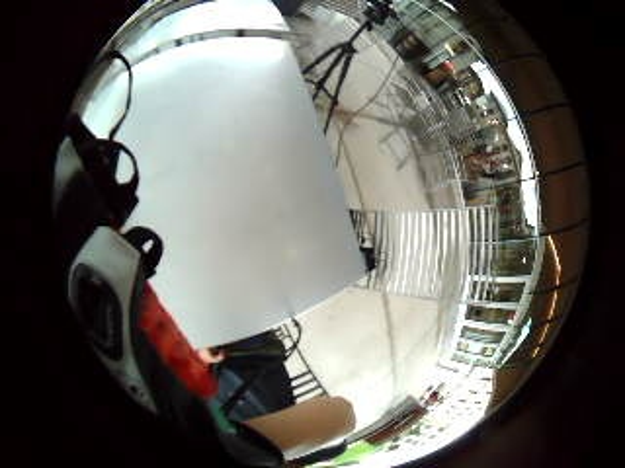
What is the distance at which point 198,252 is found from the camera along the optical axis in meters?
0.26

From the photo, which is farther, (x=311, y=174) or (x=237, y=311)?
(x=311, y=174)

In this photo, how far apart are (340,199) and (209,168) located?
364 millimetres

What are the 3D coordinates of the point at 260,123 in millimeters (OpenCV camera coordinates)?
(-158, -284, 343)

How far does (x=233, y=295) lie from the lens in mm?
289

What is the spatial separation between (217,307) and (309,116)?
0.60 m

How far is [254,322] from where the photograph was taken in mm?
302

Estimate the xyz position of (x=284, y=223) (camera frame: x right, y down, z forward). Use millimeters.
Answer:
(-82, -5, 359)

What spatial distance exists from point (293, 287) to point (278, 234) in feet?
0.46

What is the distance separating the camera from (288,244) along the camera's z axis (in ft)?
1.18

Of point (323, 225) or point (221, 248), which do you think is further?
point (323, 225)

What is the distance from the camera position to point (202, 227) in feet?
0.89

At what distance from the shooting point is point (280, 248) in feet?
1.14

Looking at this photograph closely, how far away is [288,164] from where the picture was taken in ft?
1.24

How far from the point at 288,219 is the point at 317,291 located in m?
0.21

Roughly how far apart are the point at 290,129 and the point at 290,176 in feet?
0.50

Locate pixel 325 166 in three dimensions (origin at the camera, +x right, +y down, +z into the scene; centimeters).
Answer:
(2.4, -17.8, 42.9)

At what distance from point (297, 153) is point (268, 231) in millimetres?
235

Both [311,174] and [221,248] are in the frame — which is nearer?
[221,248]

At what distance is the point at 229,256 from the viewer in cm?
29.4

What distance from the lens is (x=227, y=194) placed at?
0.30 meters
